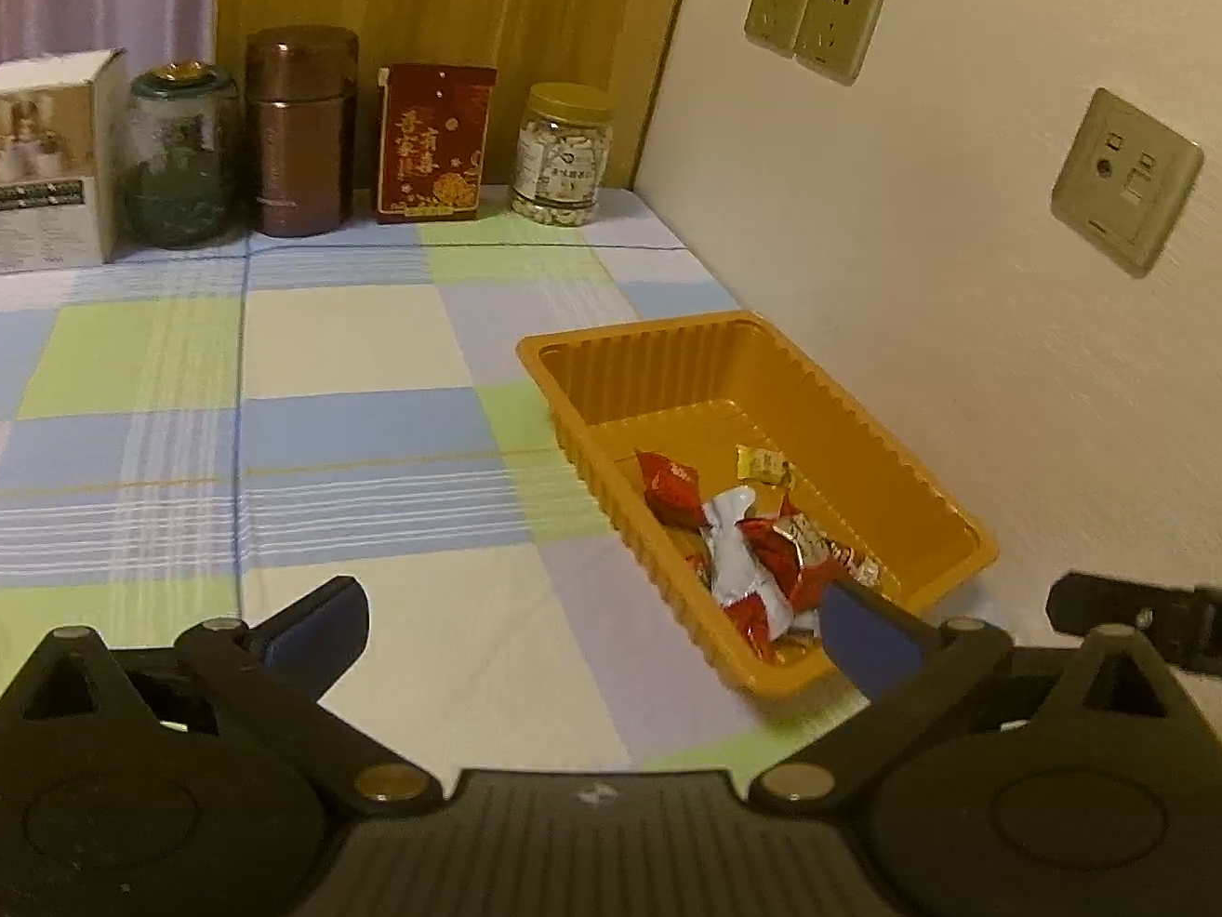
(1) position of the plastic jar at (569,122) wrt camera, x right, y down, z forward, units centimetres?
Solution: (-2.4, -29.7, 66.4)
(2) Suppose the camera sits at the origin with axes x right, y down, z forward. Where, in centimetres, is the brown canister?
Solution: (-26.0, -30.6, 52.8)
